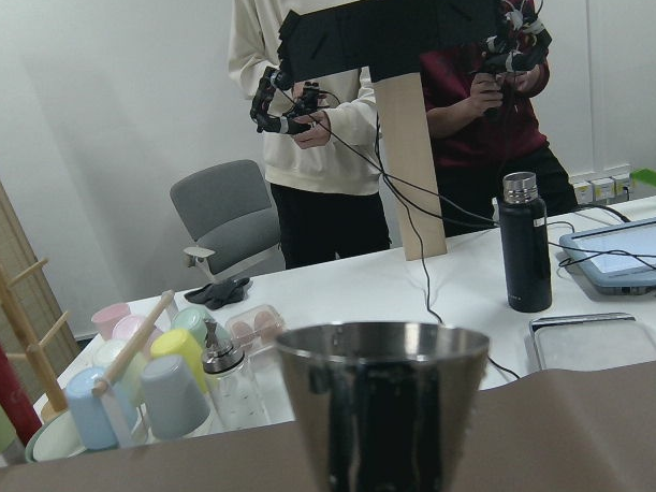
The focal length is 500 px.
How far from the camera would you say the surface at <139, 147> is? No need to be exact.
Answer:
234 cm
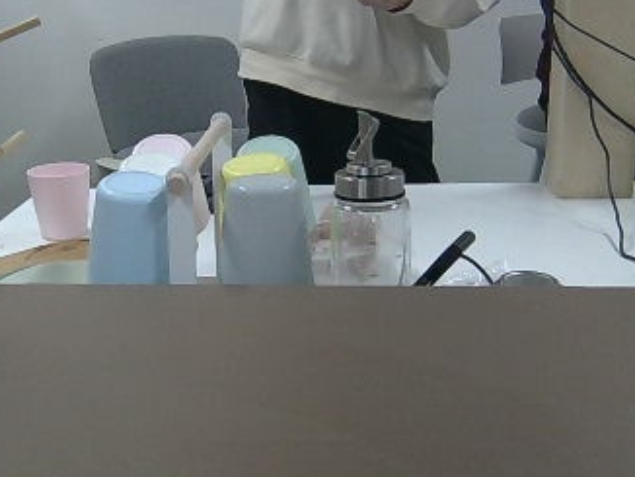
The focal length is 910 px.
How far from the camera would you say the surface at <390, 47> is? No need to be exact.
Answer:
155 cm
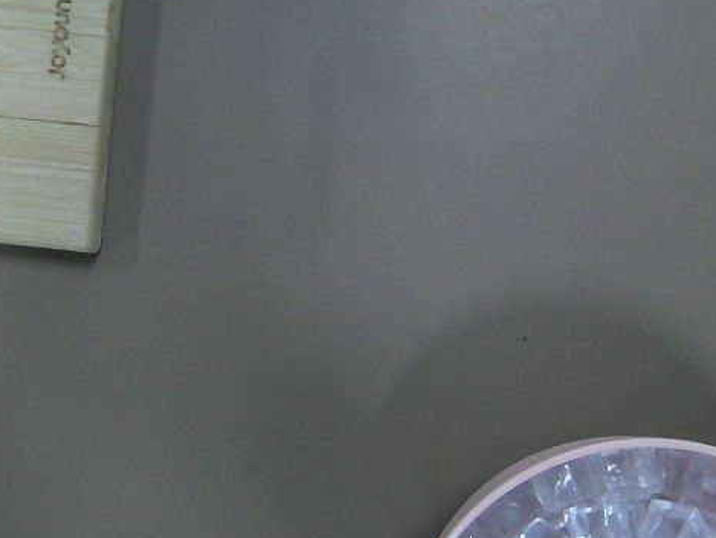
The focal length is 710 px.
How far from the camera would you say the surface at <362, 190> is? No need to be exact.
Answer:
37 cm
